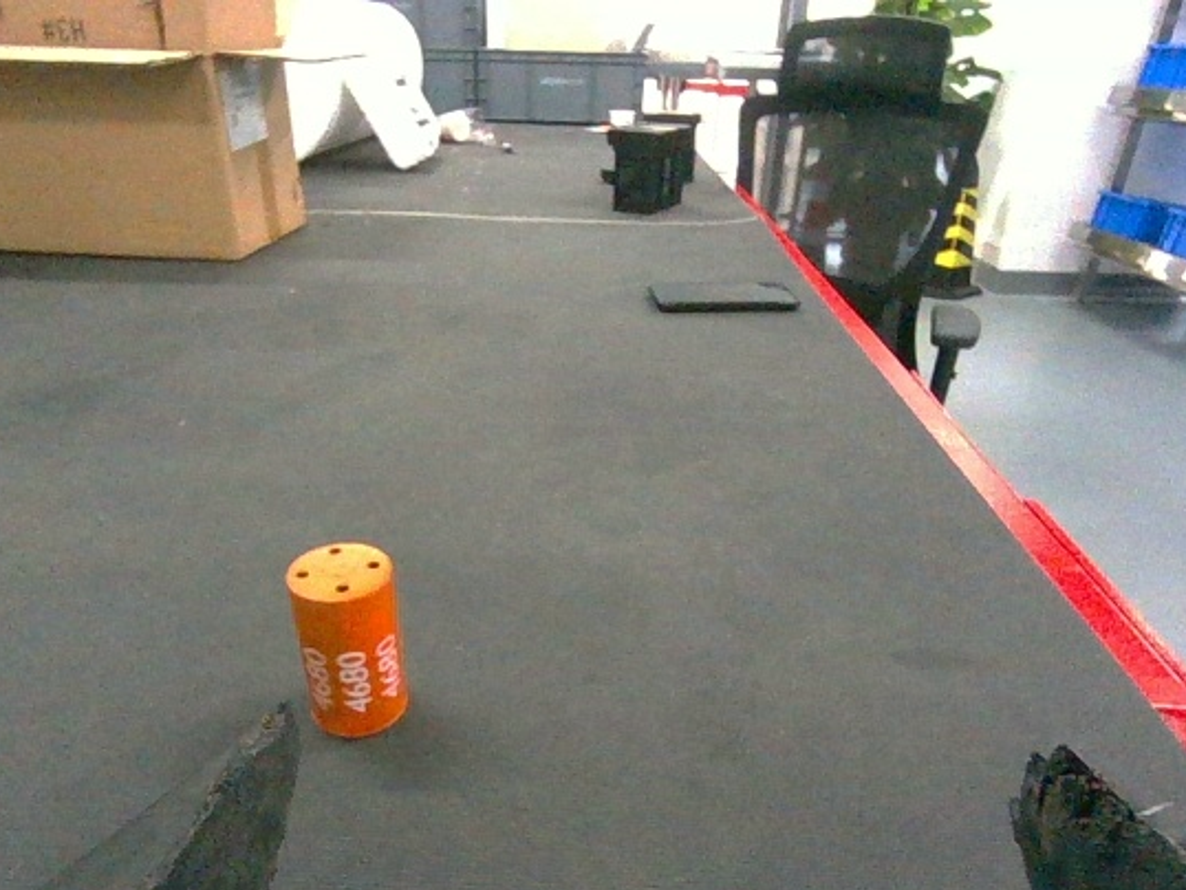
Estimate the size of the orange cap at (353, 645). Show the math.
True span ≈ 9.0 cm
Edges: (334, 546), (370, 734)
Span in the image = √((370 - 334)² + (734 - 546)²) = 191 px
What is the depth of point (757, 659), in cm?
47.1
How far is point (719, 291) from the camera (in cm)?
106.6
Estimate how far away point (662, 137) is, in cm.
150.0
